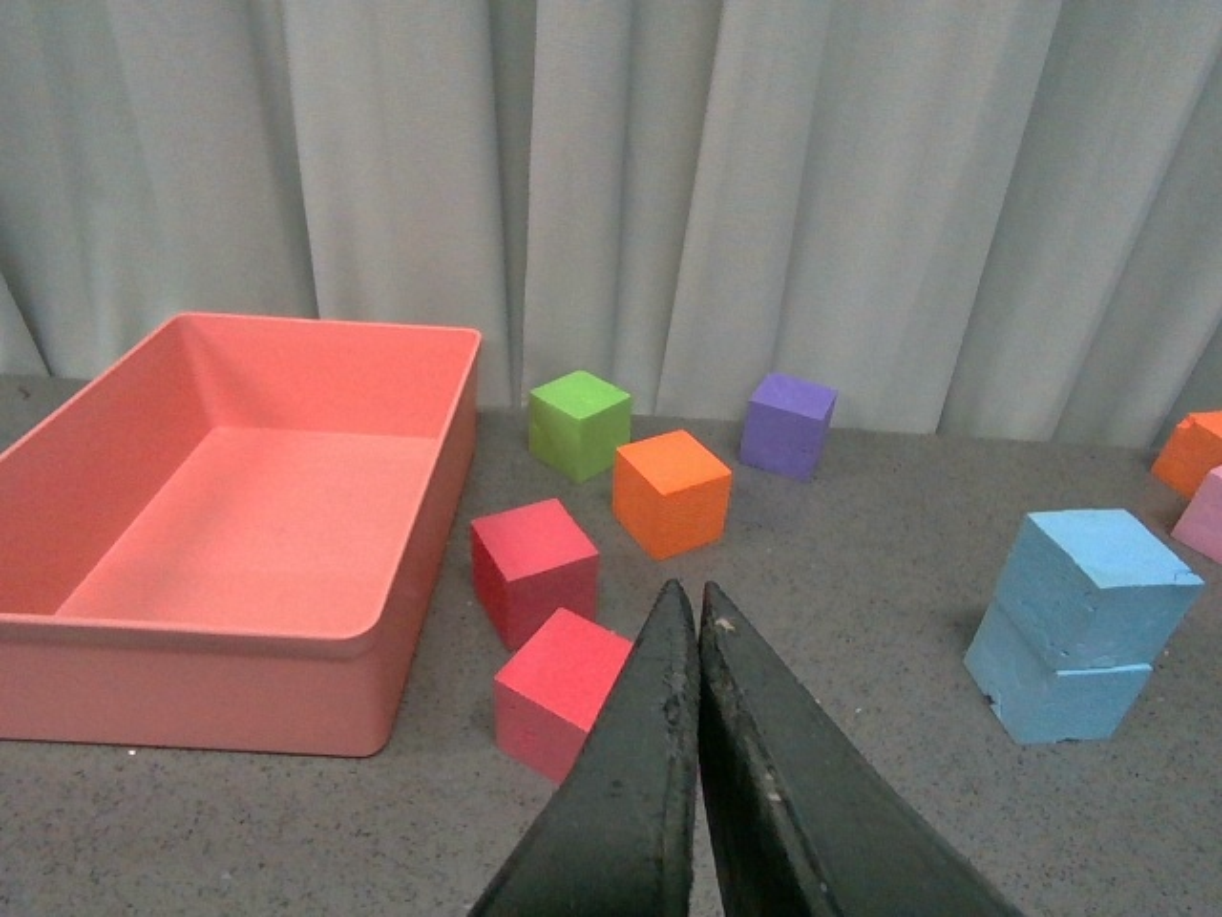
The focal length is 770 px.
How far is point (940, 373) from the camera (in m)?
0.684
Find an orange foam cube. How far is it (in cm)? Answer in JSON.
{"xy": [673, 486], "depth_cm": 51.7}
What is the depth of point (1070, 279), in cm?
63.3
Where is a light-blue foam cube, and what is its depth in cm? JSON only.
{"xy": [1096, 593], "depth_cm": 36.3}
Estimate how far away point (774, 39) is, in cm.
53.8
